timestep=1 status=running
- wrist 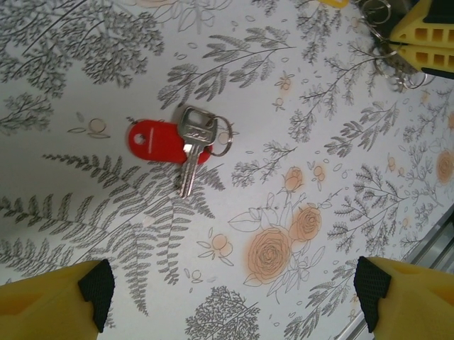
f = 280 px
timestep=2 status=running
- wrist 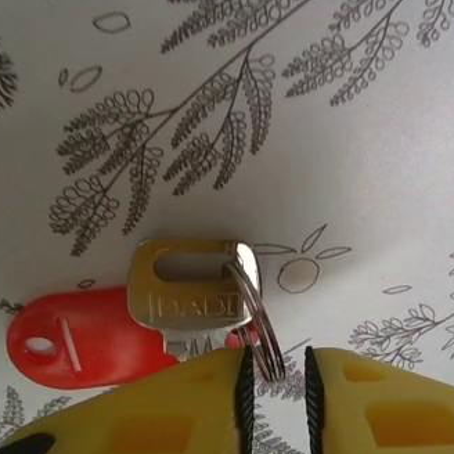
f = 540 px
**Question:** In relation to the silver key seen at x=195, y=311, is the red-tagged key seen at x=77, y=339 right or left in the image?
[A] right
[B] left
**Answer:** [B] left

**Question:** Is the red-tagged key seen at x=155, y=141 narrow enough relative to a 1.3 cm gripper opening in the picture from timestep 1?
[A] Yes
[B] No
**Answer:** [B] No

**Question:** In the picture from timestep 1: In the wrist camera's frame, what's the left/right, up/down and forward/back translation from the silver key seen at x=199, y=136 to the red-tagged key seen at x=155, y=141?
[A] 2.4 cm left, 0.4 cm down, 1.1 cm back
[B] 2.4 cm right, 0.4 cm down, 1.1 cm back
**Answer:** [A] 2.4 cm left, 0.4 cm down, 1.1 cm back

